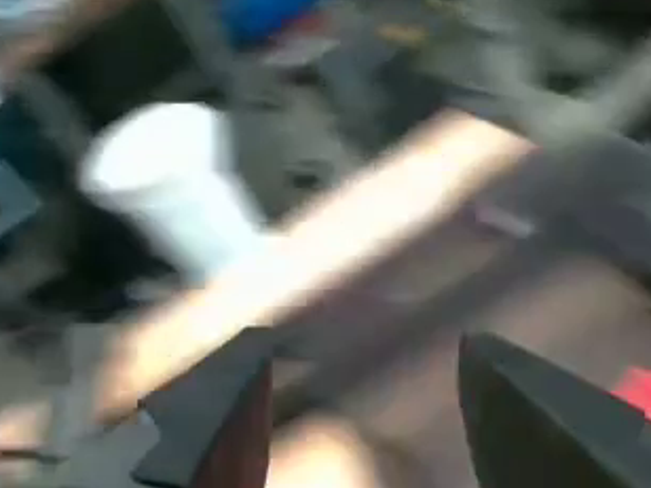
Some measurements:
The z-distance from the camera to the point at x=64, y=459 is 37.7 cm.
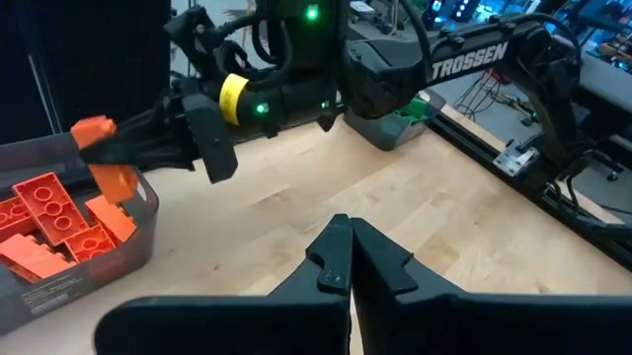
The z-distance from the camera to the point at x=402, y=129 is 59.8 cm.
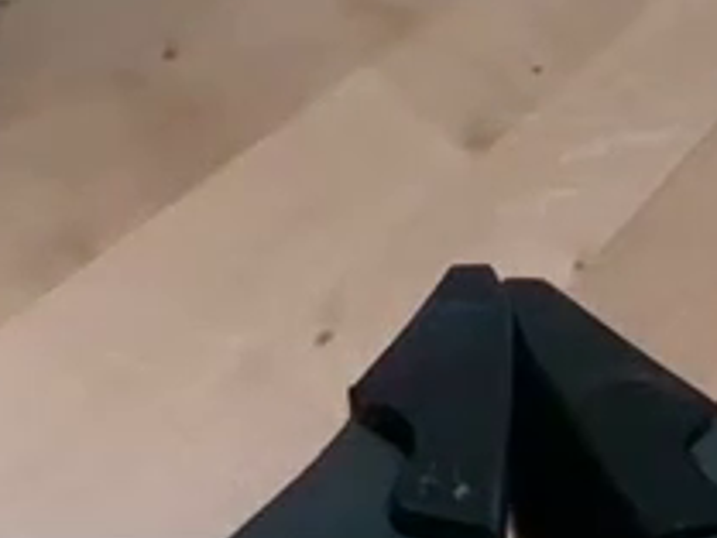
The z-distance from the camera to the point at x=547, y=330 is 9.2 cm.
